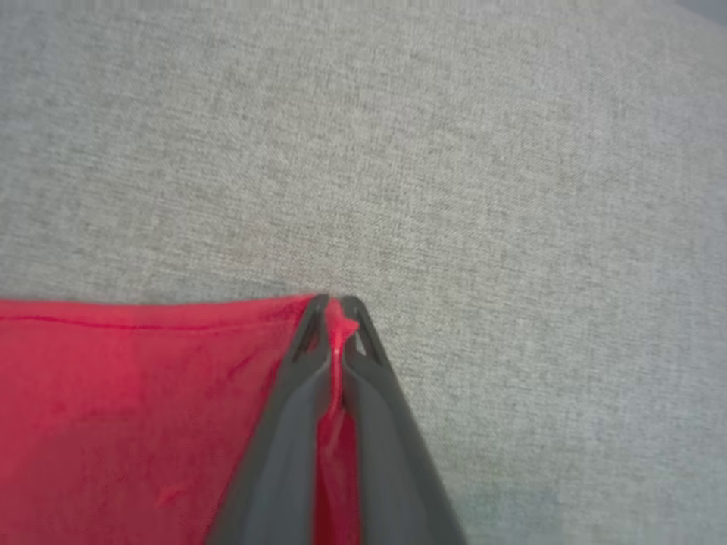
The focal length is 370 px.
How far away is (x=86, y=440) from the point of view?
74mm

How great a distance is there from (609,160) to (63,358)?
16.9 cm

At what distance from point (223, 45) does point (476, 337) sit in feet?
0.354

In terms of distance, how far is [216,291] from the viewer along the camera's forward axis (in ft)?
0.295

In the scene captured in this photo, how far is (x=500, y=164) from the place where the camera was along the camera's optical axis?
11.8 centimetres

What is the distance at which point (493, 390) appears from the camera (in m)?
0.109

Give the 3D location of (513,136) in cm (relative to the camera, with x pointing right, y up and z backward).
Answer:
(4.7, 4.3, -12.1)

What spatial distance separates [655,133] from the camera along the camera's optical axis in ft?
0.458

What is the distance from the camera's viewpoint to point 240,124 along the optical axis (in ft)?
0.316

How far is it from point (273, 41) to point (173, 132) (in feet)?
0.129

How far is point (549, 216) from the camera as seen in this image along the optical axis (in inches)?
4.77

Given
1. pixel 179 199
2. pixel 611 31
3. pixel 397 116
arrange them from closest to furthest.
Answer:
pixel 179 199, pixel 397 116, pixel 611 31

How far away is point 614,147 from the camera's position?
13.3 cm

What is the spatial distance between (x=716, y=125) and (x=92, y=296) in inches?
8.64

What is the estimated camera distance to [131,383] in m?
0.079

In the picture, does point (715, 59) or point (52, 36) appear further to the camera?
point (715, 59)

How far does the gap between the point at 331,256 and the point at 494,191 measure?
54 millimetres

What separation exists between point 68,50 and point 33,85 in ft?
0.043

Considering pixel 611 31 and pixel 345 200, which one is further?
pixel 611 31

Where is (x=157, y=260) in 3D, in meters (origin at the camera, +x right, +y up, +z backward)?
(-0.051, 0.003, -0.086)

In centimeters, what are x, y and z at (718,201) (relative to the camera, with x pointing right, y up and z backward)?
(12.9, 2.6, -14.5)

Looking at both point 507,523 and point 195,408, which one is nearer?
point 195,408

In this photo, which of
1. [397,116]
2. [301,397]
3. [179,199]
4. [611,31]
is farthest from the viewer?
[611,31]
